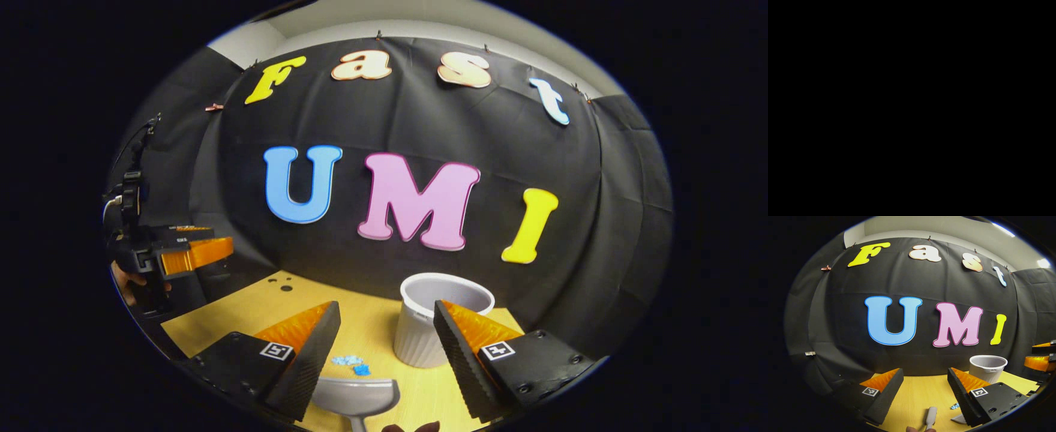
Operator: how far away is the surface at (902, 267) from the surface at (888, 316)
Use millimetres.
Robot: 347mm
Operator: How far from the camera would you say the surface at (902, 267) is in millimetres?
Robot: 485mm
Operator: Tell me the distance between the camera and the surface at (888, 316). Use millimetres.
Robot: 499mm
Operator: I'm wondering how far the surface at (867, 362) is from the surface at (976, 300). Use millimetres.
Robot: 860mm
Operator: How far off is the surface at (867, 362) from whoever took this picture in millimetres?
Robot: 546mm
